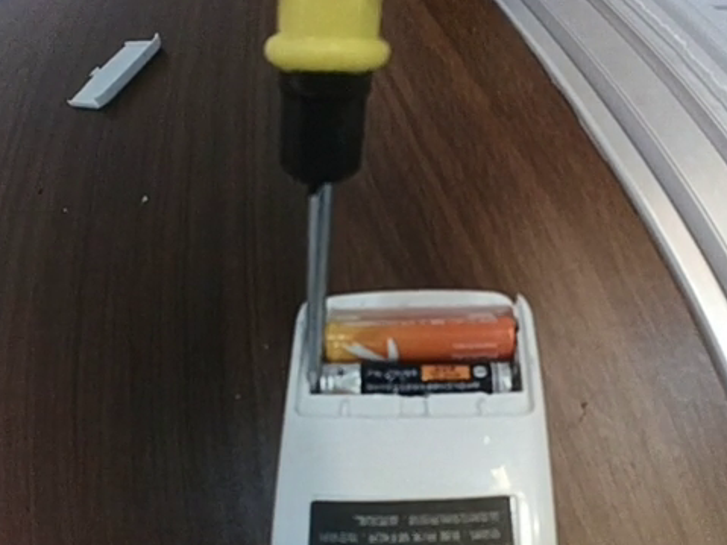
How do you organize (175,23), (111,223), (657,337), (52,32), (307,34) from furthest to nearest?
(52,32), (175,23), (111,223), (657,337), (307,34)

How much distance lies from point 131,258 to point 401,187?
0.09 m

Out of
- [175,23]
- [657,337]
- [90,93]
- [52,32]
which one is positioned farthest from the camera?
[52,32]

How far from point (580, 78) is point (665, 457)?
0.13m

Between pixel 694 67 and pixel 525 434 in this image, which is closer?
pixel 525 434

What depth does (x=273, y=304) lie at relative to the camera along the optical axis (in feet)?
0.46

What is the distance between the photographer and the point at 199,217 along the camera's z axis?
0.16 metres

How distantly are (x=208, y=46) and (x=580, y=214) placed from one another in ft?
0.62

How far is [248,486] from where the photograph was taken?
0.377 feet

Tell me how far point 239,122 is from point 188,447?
12.0 centimetres

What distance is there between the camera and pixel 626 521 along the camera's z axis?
0.09 m

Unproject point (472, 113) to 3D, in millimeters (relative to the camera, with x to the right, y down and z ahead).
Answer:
(36, -55, 166)

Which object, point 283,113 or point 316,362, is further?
point 316,362

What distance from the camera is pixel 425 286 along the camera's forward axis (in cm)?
13.4

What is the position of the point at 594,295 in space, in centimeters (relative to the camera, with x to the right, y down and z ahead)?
(6.0, 0.5, 12.3)

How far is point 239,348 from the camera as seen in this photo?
0.444 ft

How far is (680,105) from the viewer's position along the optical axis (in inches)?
6.02

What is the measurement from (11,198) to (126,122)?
0.220ft

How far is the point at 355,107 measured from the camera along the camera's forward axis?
0.244 ft

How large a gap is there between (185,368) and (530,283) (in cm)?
9.7

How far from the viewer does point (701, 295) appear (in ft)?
0.38

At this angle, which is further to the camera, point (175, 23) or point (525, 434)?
point (175, 23)

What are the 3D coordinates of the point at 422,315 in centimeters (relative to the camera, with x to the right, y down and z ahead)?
(1.4, 1.0, 11.7)
